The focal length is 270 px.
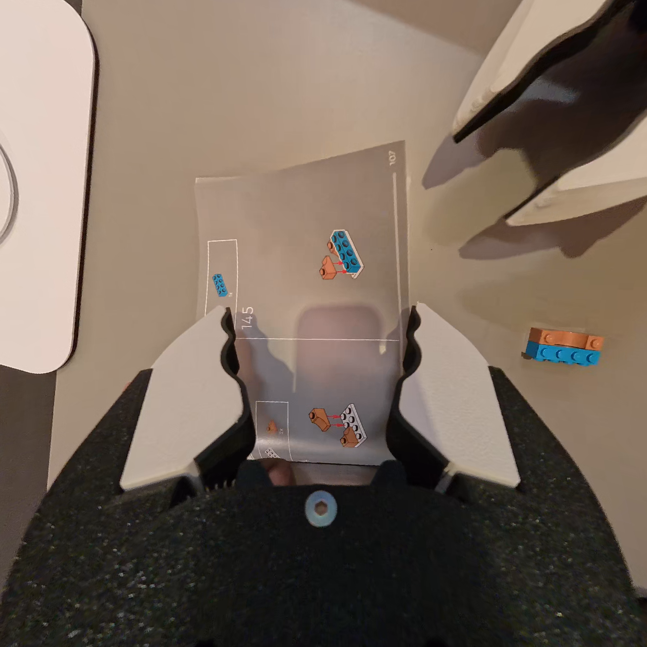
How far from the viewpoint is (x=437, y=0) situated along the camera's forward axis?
140 mm

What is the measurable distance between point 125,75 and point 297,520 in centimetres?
23.8

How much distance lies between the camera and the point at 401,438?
72 mm

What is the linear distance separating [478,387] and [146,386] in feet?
0.321

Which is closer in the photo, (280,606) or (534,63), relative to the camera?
(280,606)

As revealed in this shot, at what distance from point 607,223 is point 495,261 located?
60 mm

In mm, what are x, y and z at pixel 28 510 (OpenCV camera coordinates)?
(-235, 149, 216)

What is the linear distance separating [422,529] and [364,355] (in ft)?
0.362

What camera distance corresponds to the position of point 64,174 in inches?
6.56

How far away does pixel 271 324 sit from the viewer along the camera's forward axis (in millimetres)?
161

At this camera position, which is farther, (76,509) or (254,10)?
(254,10)

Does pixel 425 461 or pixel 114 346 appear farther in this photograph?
pixel 114 346

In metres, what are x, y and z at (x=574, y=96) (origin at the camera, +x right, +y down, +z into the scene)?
(0.131, -0.118, 0.141)

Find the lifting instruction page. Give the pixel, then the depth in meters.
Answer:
[301,224], 0.159 meters

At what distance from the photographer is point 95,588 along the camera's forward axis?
0.041 metres

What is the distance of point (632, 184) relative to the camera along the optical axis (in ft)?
0.280

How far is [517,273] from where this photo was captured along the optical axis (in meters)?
0.158

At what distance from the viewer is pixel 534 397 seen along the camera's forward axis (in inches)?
6.62

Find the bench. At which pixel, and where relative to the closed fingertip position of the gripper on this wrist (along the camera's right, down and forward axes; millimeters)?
(245, 87), offset (-44, -125, 10)
